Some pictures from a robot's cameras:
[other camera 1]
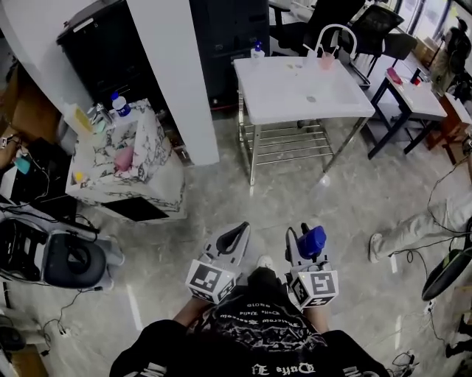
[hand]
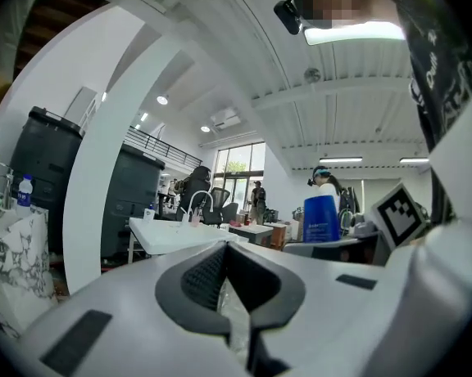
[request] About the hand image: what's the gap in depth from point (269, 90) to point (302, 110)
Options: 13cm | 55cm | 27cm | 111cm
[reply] 27cm
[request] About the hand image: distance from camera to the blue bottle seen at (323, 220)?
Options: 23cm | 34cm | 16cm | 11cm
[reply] 16cm
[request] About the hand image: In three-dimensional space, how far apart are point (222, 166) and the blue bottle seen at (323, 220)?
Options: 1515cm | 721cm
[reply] 721cm
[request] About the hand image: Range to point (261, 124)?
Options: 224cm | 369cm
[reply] 224cm
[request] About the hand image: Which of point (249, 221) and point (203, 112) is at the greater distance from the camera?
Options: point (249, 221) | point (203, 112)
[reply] point (203, 112)
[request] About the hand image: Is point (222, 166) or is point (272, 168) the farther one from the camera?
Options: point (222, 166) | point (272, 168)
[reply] point (222, 166)
